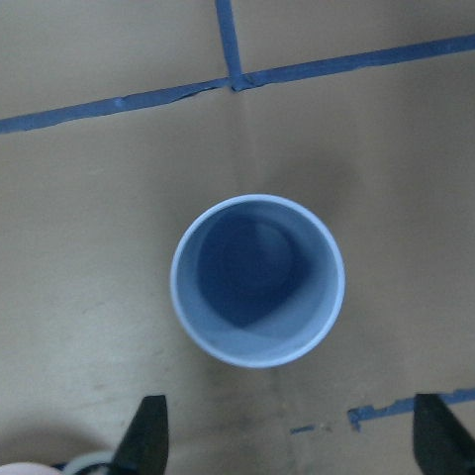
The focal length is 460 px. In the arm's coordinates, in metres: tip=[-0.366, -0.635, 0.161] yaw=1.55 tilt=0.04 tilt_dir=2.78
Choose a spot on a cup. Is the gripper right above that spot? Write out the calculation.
Cup: pixel (258, 276)
Spot straight below the gripper: (284, 362)
Gap right in the picture ≈ -0.010 m
Gap up in the picture ≈ 0.023 m
Picture right, in the arm's axes = (cos(yaw), sin(yaw)) = (cos(1.55), sin(1.55)) = (0.021, 1.000)
Picture up, in the arm's axes = (-sin(yaw), cos(yaw)) = (-1.000, 0.021)
Move = gap right * picture right + gap up * picture up = -0.010 * (0.021, 1.000) + 0.023 * (-1.000, 0.021) = (-0.023, -0.010) m
New position = tip + move = (-0.366, -0.635) + (-0.023, -0.010) = (-0.389, -0.645) m
Length of the move = sqrt((-0.023)^2 + (-0.010)^2) = 0.025 m
Lined up (within 0.02 m)? 0.025 >= 0.02, so no
